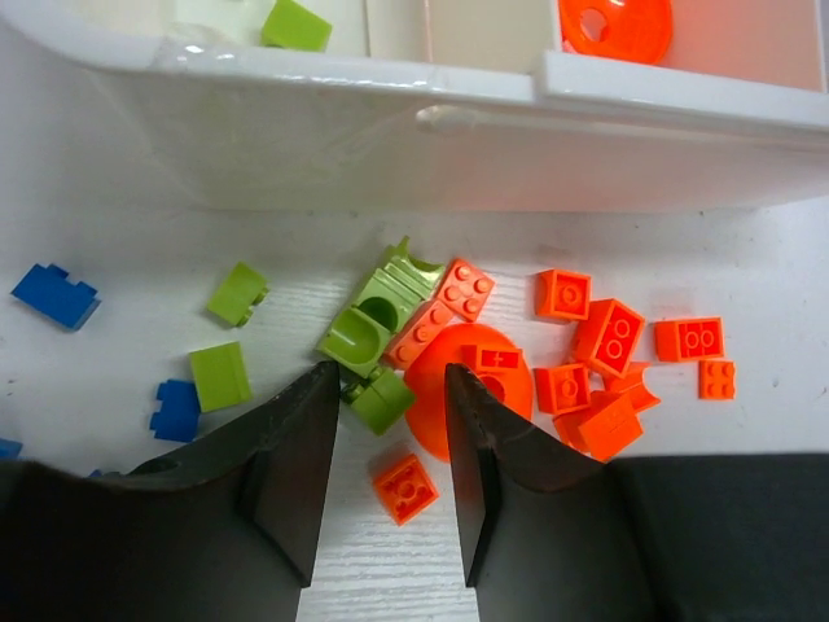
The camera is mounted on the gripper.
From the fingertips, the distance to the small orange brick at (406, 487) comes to 0.038 m.
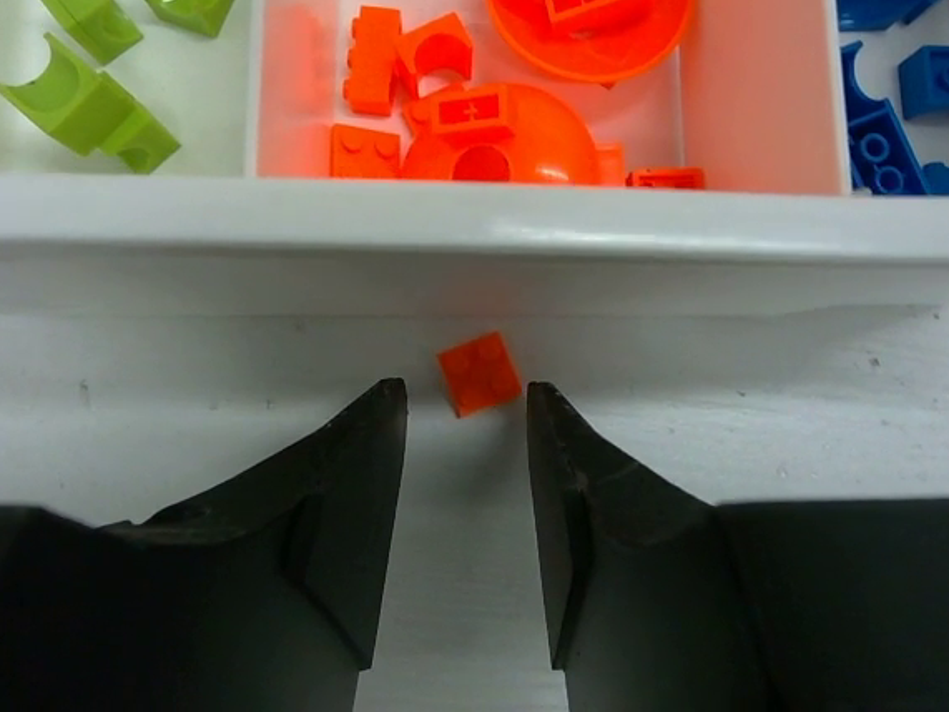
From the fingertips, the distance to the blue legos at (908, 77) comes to 0.137 m.
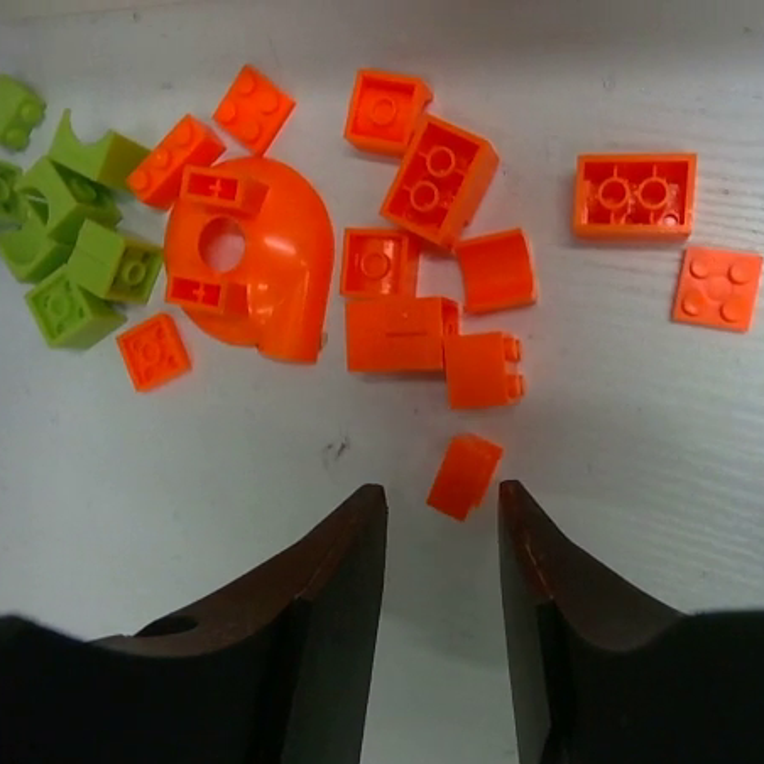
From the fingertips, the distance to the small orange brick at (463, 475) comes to 0.008 m.
